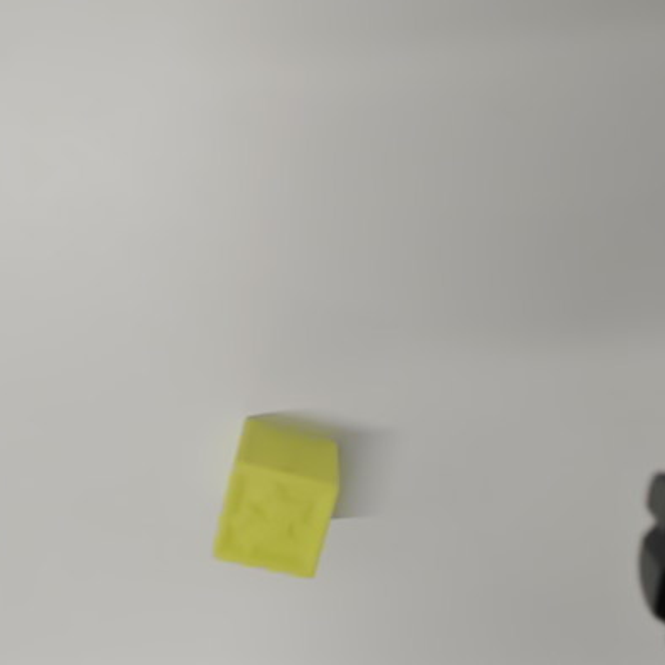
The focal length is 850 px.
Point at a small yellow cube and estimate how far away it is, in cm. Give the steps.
Location: (277, 498)
Opposite edges: (267, 569), (302, 419)
Span in pixels = sqrt((302 - 267)^2 + (569 - 419)^2) = 154 px
True span ≈ 8.1 cm
Distance from the camera = focal length * true span / span in pixels = 850 * 8.1 / 154 = 44.7 cm
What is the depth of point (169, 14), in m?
0.423
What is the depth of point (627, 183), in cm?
44.3
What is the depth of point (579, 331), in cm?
46.4
